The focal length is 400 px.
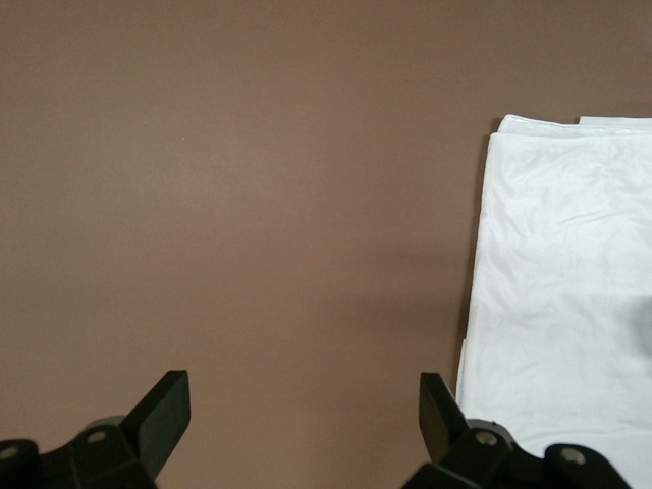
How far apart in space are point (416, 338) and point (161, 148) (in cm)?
47.2

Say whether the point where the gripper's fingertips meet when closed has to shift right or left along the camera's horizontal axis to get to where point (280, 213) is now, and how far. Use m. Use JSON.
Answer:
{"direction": "left", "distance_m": 0.061}

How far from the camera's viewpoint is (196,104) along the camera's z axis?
56.8 cm

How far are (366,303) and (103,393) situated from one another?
0.431 m

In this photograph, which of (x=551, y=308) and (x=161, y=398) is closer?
(x=161, y=398)

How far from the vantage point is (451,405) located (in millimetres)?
123

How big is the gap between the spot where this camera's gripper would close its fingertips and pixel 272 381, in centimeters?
47.0

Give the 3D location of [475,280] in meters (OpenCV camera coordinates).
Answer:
(0.215, 0.047, 0.581)

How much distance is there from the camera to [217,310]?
1.953ft

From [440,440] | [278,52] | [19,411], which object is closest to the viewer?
[440,440]

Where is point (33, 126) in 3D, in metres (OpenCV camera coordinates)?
(-0.432, -0.178, 0.571)

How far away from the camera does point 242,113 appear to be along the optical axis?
1.868 ft

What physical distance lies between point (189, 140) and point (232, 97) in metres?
0.088

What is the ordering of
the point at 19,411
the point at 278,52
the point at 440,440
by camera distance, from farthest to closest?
the point at 19,411
the point at 278,52
the point at 440,440

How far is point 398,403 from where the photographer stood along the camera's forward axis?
0.609m

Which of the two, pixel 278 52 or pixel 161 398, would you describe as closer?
pixel 161 398

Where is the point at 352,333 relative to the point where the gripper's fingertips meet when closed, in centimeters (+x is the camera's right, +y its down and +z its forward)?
(4.6, 6.6, 43.4)

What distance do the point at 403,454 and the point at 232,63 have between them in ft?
2.115

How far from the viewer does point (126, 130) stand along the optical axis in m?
0.572

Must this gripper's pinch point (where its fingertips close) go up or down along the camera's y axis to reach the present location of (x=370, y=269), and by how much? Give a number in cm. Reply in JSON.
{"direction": "up", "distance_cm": 3.2}

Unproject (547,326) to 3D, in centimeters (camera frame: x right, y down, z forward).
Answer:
(32.7, 11.6, 58.7)

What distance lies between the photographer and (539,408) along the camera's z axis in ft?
1.949

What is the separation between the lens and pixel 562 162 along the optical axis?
568mm

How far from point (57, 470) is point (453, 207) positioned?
0.555 meters

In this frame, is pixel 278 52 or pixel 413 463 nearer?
pixel 278 52

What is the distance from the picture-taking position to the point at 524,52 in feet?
1.840

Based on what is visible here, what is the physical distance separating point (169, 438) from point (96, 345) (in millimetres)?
561
